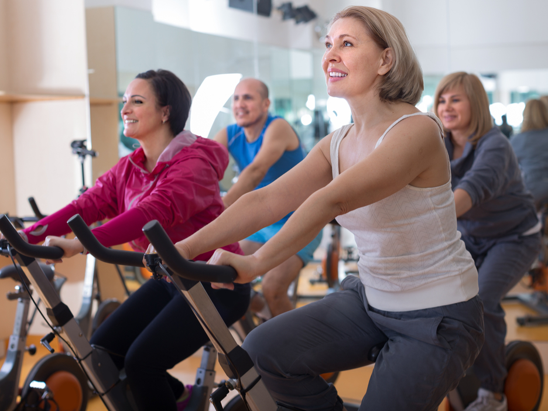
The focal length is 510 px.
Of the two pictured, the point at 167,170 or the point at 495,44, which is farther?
the point at 495,44

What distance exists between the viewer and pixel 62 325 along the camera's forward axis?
1.62 metres

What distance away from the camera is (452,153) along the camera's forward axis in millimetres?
2415

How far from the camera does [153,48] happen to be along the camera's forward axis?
342 cm

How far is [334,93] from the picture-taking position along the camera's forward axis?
1276mm

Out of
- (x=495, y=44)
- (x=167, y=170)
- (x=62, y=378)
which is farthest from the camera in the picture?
(x=495, y=44)

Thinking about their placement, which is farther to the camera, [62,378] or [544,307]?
[544,307]

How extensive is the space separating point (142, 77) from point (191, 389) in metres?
1.17

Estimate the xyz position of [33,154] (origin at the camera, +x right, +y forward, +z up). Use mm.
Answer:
(-1719, 3642, 362)

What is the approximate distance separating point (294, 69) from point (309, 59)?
0.26 m

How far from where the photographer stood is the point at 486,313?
2.09 m

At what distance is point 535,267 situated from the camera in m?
4.02

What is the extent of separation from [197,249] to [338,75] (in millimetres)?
552

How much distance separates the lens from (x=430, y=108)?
4977mm

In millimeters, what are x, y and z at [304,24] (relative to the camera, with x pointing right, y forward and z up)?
(304, 5082, 1824)

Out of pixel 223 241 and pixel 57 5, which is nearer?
pixel 223 241

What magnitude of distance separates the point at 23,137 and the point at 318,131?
2.67m

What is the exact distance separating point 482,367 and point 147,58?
2.73 metres

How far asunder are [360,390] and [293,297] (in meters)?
0.91

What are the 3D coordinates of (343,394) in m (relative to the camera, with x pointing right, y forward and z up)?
(0.37, 2.69, -1.01)

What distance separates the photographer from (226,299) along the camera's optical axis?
5.46ft

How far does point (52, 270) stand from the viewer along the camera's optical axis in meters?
2.26

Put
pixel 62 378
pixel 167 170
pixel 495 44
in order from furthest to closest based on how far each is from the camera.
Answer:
pixel 495 44 > pixel 62 378 > pixel 167 170
